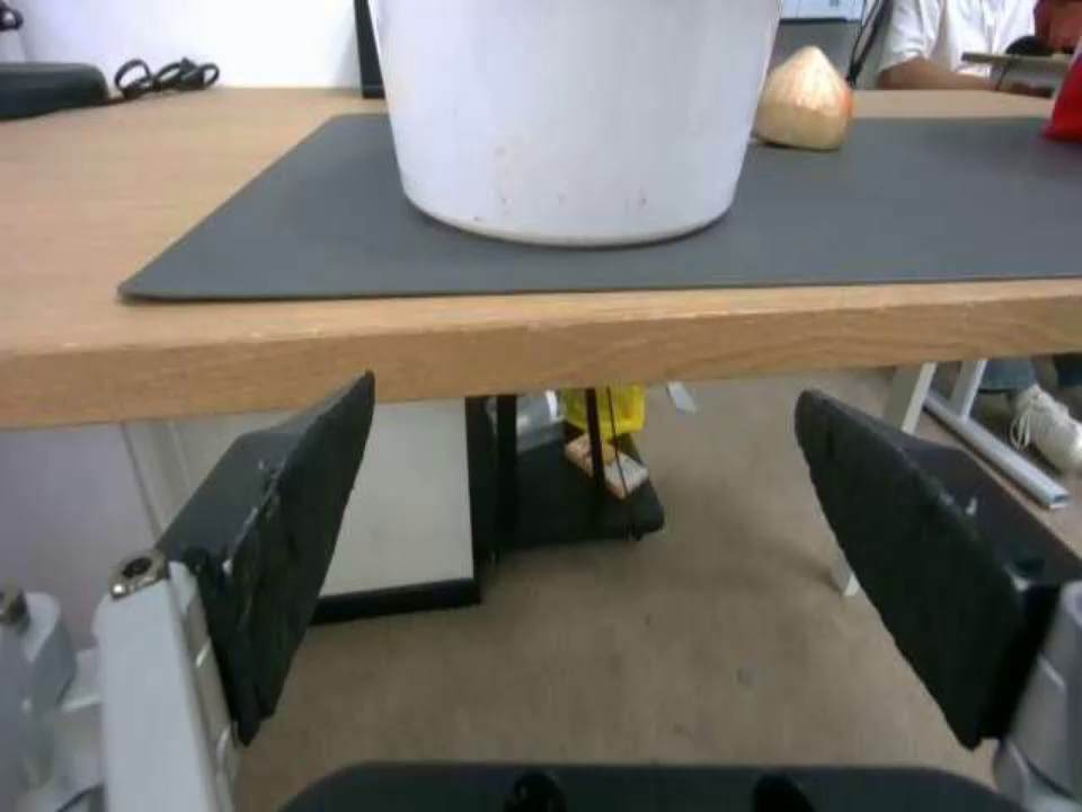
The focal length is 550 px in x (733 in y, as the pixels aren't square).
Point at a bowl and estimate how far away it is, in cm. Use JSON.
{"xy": [574, 114], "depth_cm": 23.5}
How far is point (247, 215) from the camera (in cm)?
30.3
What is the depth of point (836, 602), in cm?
116.7
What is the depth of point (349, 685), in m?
1.007
